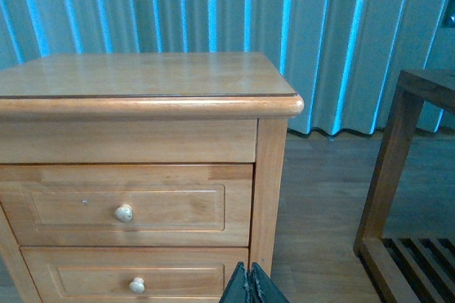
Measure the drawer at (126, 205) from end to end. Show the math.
Physical size ≈ 36.7 cm
Edges: (2, 205), (250, 205)
Size in the image = 250 - 2 = 248 px
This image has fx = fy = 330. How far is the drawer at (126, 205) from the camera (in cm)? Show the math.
Distance from the camera = focal length * physical size / size in the image = 330 * 36.7 / 248 = 48.8 cm
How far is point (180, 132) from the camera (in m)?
0.42
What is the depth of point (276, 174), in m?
0.45
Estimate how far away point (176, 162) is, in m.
0.44
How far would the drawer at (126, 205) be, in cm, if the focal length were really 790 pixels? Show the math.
Distance from the camera = focal length * physical size / size in the image = 790 * 36.7 / 248 = 116.9 cm
